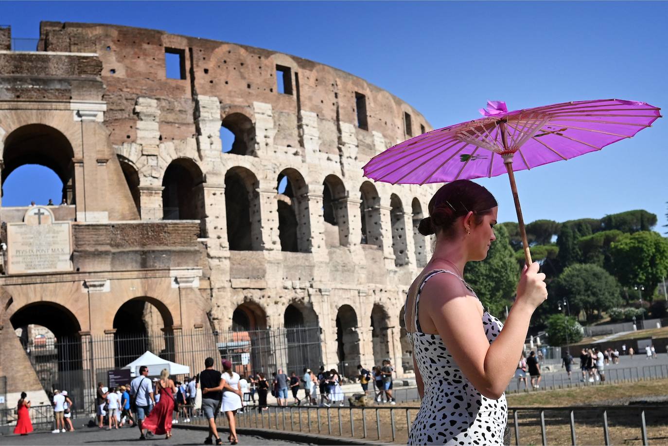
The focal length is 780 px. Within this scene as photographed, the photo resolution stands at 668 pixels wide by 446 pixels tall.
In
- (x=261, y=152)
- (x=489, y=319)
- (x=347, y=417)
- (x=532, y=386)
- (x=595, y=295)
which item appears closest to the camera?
(x=489, y=319)

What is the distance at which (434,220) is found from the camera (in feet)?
8.05

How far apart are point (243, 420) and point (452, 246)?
1143cm

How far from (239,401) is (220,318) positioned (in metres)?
14.3

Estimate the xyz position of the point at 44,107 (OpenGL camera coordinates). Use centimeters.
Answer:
(-722, 288, -1941)

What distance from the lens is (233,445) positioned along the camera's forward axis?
1037 cm

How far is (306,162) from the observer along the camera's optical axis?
91.5 ft

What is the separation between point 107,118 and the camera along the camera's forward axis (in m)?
24.0

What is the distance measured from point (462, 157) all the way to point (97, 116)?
17743mm

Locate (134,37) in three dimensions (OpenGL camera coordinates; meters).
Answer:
(-6.31, 5.86, -24.64)

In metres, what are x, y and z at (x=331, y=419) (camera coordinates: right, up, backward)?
(-0.05, -3.35, -13.23)

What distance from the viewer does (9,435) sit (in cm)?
1557

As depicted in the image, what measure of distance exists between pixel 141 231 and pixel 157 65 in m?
7.52

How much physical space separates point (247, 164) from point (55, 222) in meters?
8.43

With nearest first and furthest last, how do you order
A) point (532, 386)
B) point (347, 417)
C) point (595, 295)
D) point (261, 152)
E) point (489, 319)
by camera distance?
point (489, 319) → point (347, 417) → point (532, 386) → point (261, 152) → point (595, 295)

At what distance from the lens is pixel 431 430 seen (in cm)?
226

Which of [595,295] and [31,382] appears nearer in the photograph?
[31,382]

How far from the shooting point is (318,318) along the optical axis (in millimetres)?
27000

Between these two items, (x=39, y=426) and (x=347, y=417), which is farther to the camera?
(x=39, y=426)

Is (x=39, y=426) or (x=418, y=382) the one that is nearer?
(x=418, y=382)

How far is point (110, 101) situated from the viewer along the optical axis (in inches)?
946

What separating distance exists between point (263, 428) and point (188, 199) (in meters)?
15.5

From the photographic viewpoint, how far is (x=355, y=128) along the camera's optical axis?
2991cm
